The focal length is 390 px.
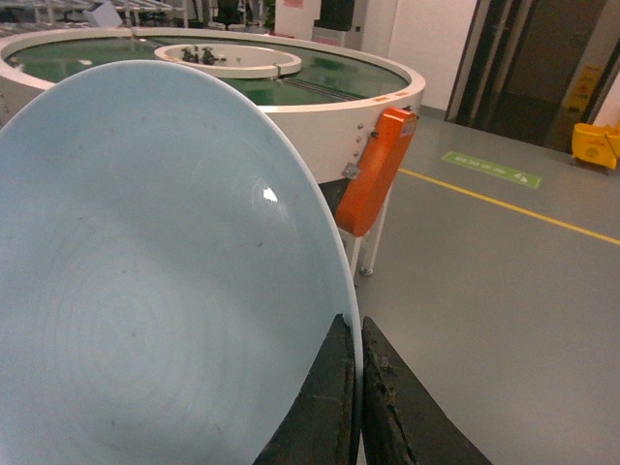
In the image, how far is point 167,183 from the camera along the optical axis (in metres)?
0.136

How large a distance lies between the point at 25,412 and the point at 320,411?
0.418 feet

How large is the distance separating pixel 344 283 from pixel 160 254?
0.079 metres

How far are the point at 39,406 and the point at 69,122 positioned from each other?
0.334 feet

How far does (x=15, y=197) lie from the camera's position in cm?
14.6

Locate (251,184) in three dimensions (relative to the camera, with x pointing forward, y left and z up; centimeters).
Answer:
(11.9, 2.0, 1.8)

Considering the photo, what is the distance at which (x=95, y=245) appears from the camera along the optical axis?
0.145 meters

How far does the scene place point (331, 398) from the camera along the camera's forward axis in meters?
0.070

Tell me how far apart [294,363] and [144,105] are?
0.099m

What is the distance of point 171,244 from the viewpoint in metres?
0.136

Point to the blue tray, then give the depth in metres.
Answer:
[146,281], 0.139 metres

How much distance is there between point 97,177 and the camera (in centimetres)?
14.6

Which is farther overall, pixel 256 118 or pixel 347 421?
pixel 256 118

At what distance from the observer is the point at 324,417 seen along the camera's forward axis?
6.6 cm

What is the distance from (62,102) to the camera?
13.7 cm

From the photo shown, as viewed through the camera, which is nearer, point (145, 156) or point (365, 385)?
point (365, 385)

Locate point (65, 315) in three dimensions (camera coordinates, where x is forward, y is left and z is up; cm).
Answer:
(14.4, 9.3, -2.7)

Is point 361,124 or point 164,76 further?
point 361,124
